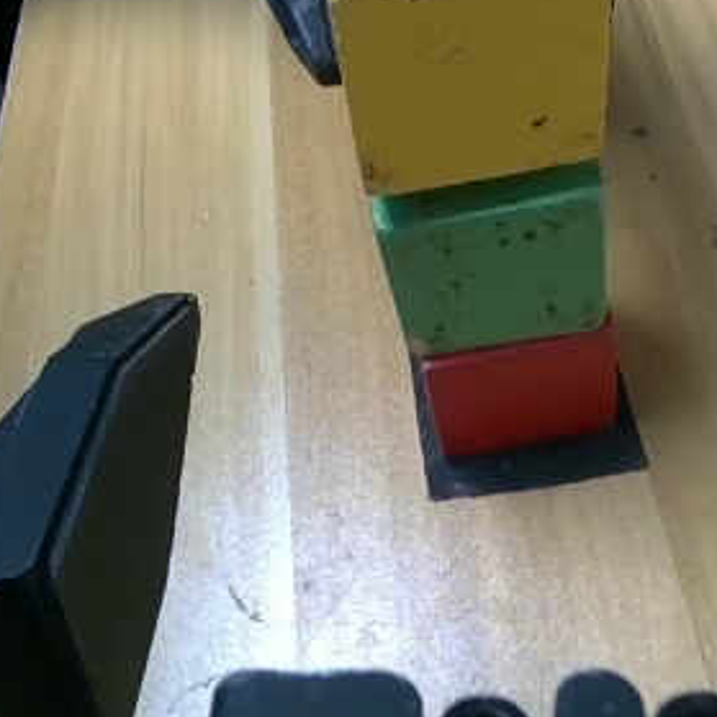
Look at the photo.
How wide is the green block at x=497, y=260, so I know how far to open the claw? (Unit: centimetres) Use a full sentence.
The physical width of the green block at x=497, y=260 comes out to 3.9 cm.
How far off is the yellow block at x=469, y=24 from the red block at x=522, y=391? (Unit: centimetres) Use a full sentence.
Measured in 3D, the distance from the red block at x=522, y=391 to the yellow block at x=469, y=24 is 9.1 cm.
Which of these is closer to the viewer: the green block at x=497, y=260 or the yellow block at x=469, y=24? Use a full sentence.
Between the green block at x=497, y=260 and the yellow block at x=469, y=24, the one more in the foreground is the yellow block.
